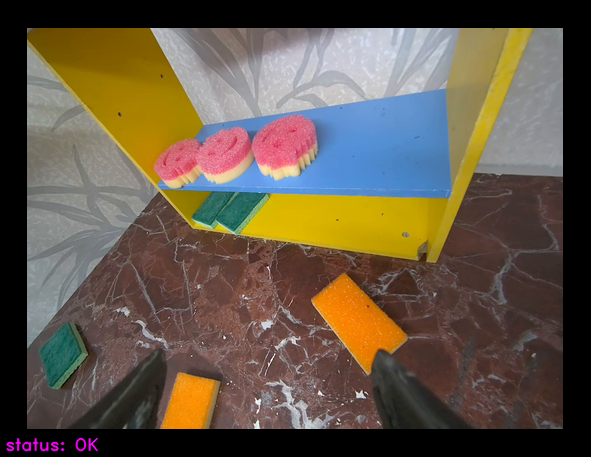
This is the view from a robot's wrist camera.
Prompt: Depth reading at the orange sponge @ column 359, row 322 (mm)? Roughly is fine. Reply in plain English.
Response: As far as I can tell, the orange sponge @ column 359, row 322 is 330 mm from the camera.

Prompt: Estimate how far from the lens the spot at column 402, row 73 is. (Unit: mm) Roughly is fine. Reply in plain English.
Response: From where the picture was taken, the spot at column 402, row 73 is about 415 mm away.

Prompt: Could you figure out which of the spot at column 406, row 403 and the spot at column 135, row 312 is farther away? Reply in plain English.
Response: When the spot at column 406, row 403 and the spot at column 135, row 312 are compared by camera distance, the farther is the spot at column 135, row 312.

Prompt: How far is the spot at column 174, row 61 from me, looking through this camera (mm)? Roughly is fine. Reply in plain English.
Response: The spot at column 174, row 61 lies at roughly 537 mm from the camera.

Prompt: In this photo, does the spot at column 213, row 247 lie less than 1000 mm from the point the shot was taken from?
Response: Yes.

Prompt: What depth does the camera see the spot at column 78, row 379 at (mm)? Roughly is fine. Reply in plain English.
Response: The spot at column 78, row 379 has a depth from the camera of 390 mm.

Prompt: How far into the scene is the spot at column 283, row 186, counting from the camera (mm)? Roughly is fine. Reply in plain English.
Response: In camera coordinates, the spot at column 283, row 186 has a depth of 339 mm.

